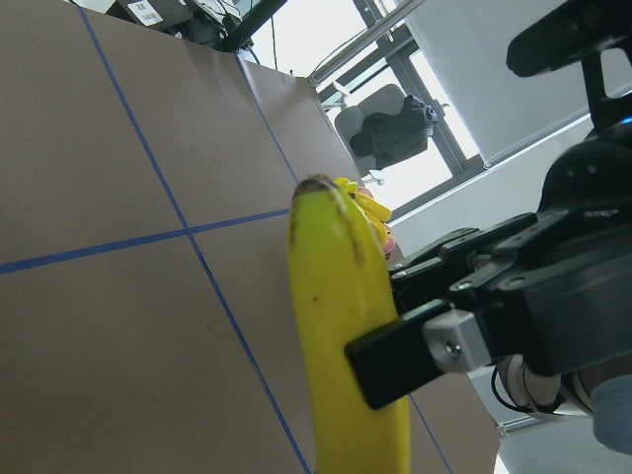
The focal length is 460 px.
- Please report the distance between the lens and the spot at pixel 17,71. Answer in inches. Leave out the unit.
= 22
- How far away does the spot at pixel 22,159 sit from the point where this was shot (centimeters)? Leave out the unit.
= 51
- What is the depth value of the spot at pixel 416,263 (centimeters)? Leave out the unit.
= 21
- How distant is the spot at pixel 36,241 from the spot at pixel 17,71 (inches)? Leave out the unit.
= 9
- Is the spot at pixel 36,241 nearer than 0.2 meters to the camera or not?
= no
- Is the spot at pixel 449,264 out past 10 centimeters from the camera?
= yes
